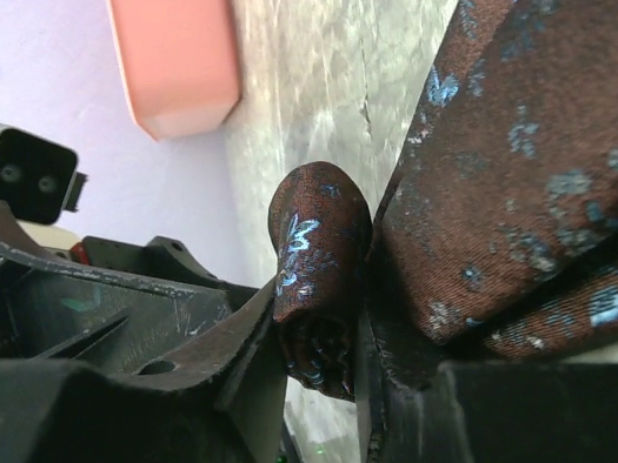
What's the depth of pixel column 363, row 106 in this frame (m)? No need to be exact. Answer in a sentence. It's roughly 0.14 m from the lens.
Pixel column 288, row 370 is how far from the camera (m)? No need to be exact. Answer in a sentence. That's 0.12 m.
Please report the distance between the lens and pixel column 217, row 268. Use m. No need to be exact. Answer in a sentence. That's 0.70 m.
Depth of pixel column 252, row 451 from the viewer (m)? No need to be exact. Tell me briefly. Depth: 0.09 m.
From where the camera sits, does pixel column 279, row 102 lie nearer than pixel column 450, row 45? Nope
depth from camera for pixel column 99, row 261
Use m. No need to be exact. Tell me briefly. Close to 0.24 m.
